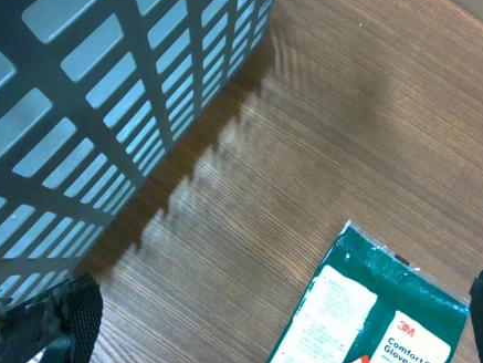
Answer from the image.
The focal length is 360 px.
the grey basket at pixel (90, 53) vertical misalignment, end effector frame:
5.2 cm up
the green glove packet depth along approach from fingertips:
14.4 cm
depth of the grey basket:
12.7 cm
